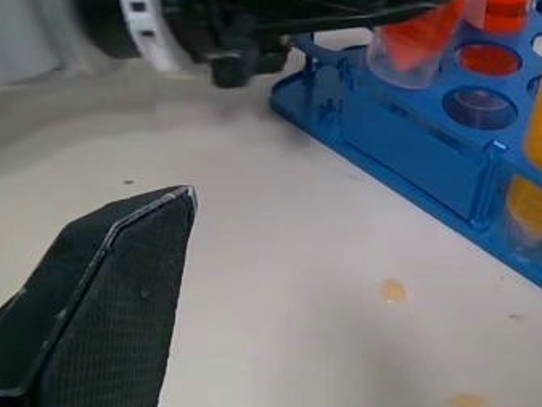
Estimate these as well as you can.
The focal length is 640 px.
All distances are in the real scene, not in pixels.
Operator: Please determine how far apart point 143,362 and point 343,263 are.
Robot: 15.1 cm
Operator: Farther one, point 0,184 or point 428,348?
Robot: Point 0,184
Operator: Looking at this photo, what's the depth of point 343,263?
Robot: 22.9 cm
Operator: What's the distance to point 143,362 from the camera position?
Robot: 8.4 cm
